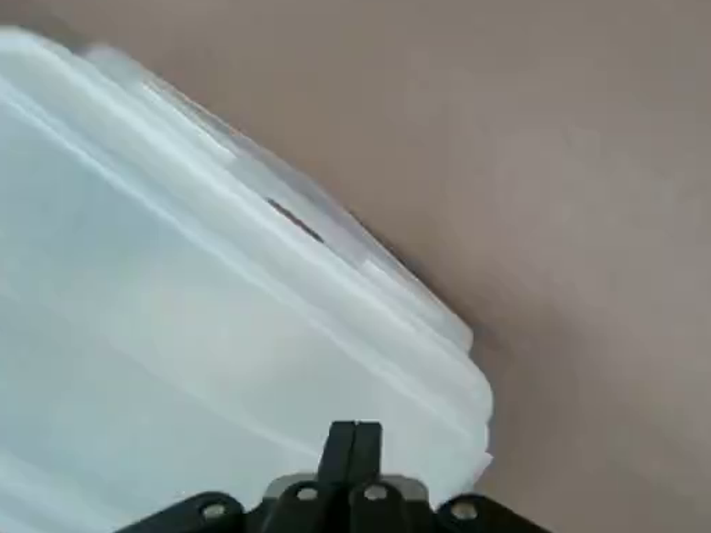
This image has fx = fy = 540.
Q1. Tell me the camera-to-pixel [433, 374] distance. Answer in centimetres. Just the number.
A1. 18.8

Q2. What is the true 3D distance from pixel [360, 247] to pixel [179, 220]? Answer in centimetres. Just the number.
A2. 6.9

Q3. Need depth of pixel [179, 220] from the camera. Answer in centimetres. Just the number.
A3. 16.4

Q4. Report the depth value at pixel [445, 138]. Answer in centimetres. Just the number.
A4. 29.3

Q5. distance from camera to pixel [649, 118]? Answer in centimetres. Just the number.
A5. 29.6

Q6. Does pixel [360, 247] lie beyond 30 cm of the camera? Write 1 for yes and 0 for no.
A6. 0

